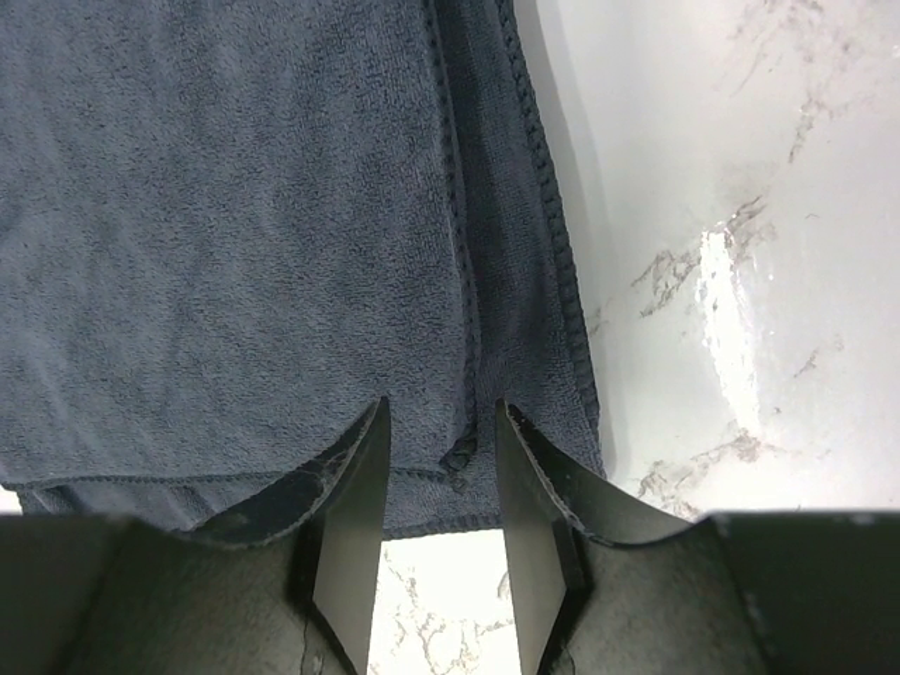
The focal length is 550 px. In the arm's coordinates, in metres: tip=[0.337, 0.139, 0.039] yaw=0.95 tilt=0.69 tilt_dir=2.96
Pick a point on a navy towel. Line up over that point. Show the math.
Navy towel: pixel (283, 211)
Spot straight below the gripper: (464, 389)
Error right in the picture ~ -0.062 m
Error up in the picture ~ 0.053 m
Picture right, in the arm's axes = (cos(yaw), sin(yaw)) = (cos(0.95), sin(0.95)) = (0.582, 0.813)
Picture up, in the arm's axes = (-sin(yaw), cos(yaw)) = (-0.813, 0.582)
Move = error right * picture right + error up * picture up = -0.062 * (0.582, 0.813) + 0.053 * (-0.813, 0.582) = (-0.079, -0.020) m
Goal = tip + move = (0.337, 0.139) + (-0.079, -0.020) = (0.258, 0.119) m
Length of the move = sqrt((-0.079)**2 + (-0.020)**2) = 0.081 m
Already lined up (within 0.02 m)? 0.081 >= 0.02, so no
